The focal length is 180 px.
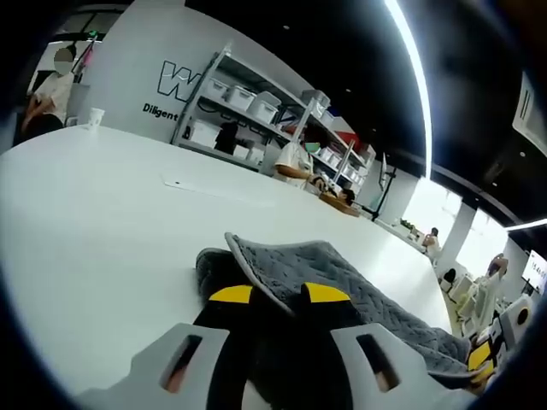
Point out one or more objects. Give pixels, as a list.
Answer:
- grey towel (342, 282)
- white table (94, 222)

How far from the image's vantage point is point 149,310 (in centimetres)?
9.3

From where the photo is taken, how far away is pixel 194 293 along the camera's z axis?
131 mm

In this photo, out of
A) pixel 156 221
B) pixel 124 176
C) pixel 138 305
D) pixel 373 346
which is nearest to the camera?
pixel 373 346

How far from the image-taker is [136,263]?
0.126m

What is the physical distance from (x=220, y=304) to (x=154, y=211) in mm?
216

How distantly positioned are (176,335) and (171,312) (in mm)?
72

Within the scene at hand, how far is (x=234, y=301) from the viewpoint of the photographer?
0.272 ft

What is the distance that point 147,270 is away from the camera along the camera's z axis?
12.7 centimetres

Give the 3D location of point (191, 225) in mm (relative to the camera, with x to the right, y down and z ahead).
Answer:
(-121, 28, 238)

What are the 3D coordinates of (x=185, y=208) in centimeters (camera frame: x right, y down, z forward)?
(-15.2, 0.6, 27.8)

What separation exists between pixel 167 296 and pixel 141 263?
0.046 meters

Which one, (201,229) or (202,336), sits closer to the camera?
(202,336)

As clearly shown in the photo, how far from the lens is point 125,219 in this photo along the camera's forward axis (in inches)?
6.74

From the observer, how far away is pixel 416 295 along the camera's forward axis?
0.922ft

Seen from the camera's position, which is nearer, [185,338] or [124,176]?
[185,338]

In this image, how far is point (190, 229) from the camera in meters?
0.226
